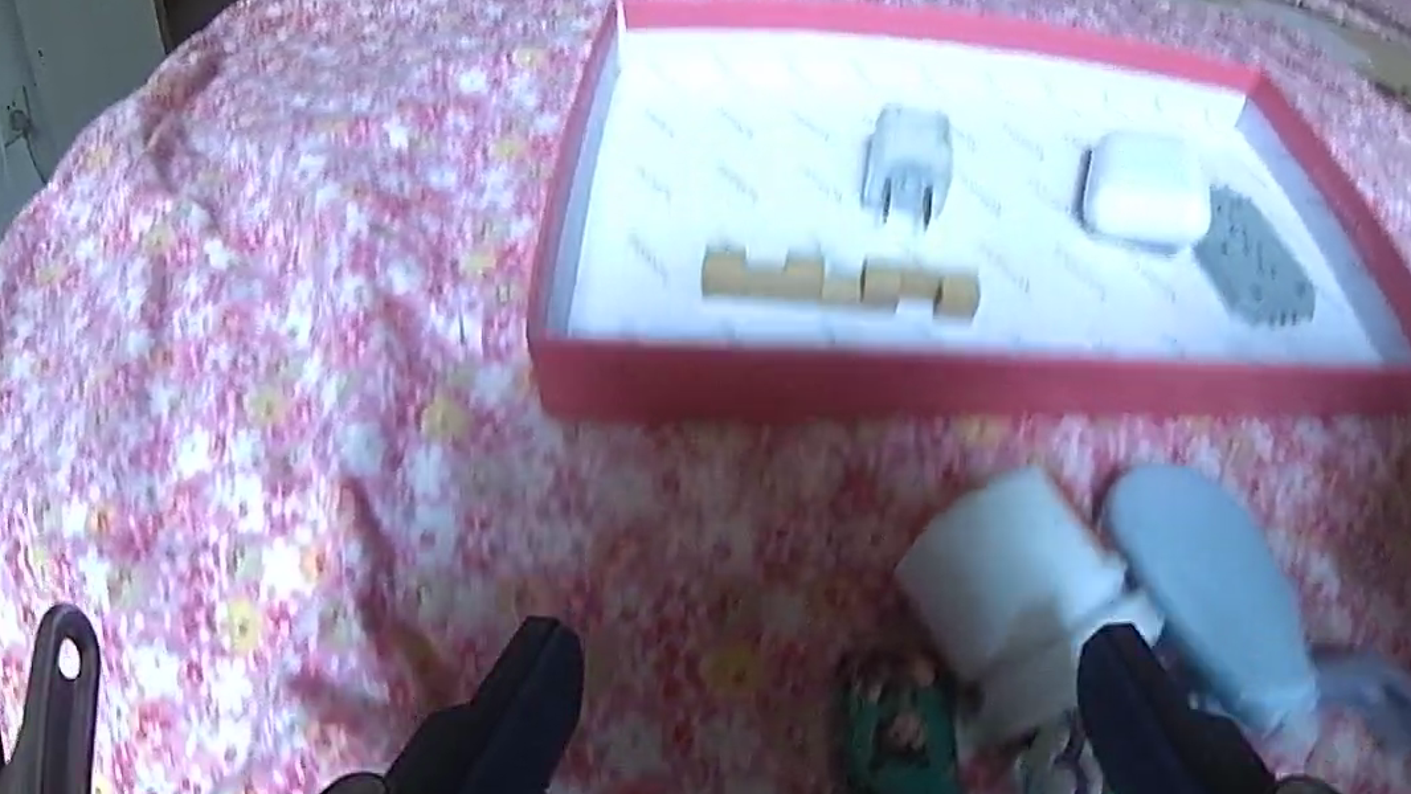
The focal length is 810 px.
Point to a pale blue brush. 1225,593
